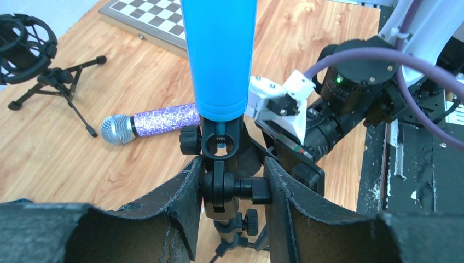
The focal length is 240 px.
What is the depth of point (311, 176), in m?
0.202
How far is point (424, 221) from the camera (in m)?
0.034
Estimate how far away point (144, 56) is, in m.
0.517
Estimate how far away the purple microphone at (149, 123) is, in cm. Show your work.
Real span ≈ 4.1 cm
Edges: (148, 111), (151, 135)
Apparent span = √((151 − 148)² + (135 − 111)²) = 24 px
Depth = focal length × real span / apparent span = 240 × 4.1 / 24 = 41.0 cm
